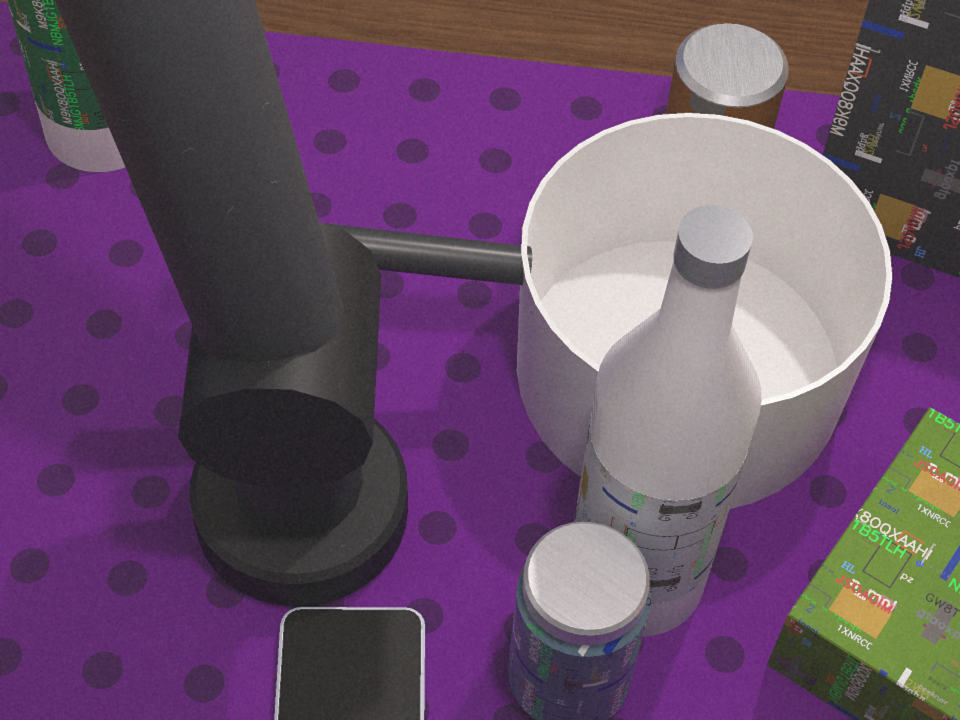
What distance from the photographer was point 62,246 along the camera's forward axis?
3.417 feet

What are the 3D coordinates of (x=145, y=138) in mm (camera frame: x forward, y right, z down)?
(634, -126, -83)

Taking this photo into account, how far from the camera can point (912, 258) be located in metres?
1.05

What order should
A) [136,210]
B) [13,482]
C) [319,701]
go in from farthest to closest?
[136,210] → [13,482] → [319,701]

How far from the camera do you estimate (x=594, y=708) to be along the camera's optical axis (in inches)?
33.41

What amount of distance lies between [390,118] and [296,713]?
41.9cm

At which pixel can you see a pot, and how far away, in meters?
(626,262), 1.042 meters

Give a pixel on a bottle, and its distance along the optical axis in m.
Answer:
(676, 418), 0.740 m

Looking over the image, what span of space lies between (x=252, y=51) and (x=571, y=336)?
16.64 inches

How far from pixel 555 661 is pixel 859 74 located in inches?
15.08

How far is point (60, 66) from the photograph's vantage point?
3.270 feet

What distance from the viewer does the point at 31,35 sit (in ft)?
3.23

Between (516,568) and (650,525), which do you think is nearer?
(650,525)

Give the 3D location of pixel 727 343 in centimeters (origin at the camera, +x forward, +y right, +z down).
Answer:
(72.7, 10.7, -0.7)

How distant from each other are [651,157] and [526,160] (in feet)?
0.41

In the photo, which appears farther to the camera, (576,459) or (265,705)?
(576,459)

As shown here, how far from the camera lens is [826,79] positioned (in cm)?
243.5

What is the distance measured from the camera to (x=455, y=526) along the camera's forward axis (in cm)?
94.0

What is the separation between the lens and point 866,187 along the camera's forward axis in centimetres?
101.9
